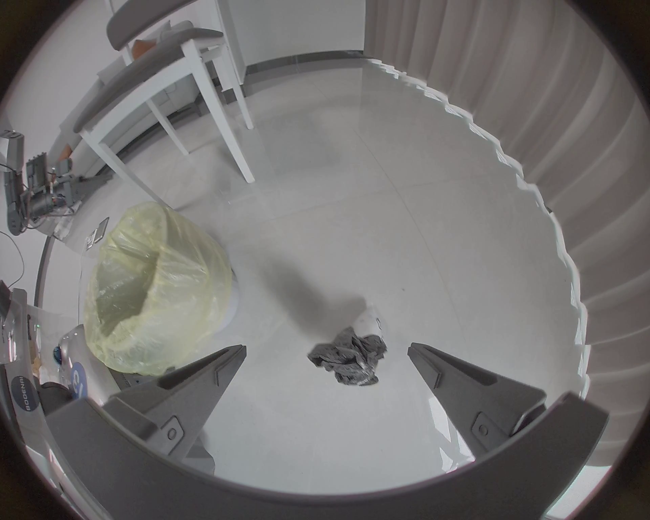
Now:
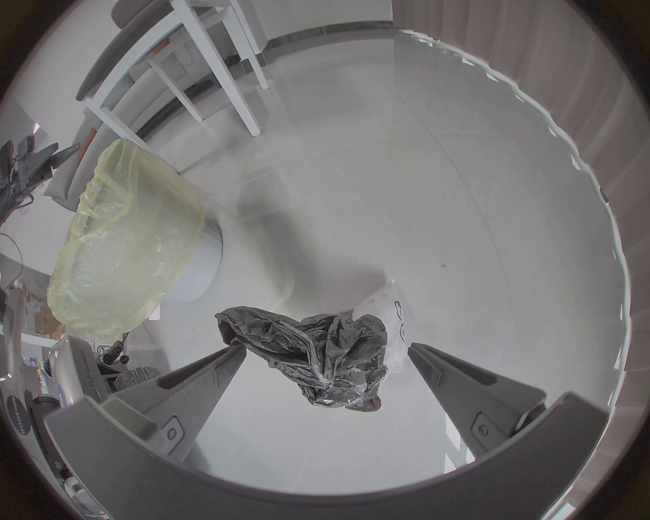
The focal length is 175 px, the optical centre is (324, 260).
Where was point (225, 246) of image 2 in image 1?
[241, 286]
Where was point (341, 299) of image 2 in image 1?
[338, 319]
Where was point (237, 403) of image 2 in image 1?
[267, 409]
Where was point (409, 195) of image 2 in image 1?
[378, 241]
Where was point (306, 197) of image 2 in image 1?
[304, 245]
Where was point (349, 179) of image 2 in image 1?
[334, 230]
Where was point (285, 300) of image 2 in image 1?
[298, 324]
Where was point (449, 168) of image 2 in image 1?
[406, 216]
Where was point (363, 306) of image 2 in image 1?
[357, 324]
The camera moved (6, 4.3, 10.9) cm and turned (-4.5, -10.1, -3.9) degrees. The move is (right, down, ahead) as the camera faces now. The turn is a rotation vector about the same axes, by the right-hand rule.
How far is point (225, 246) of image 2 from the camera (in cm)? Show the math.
In image 1: (241, 286)
Lens distortion: too large to triangulate
Depth ≈ 31.3 cm
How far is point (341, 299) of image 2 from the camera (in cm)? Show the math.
In image 1: (338, 319)
Lens distortion: small
Without the rotation = (338, 319) rotated by (4.5, 10.1, 3.9) degrees = (365, 307)
Shift in x = 365 − 341 = 24 px
Pixels from centre = 365 − 324 = 41 px
Depth = (focal length × move right − pixels from centre × move ahead) ÷ shift = (175 × 6 − 41 × 10.9) ÷ 24 = (1050 − 446.9) ÷ 24 = 603.1 ÷ 24 = 25.1 cm
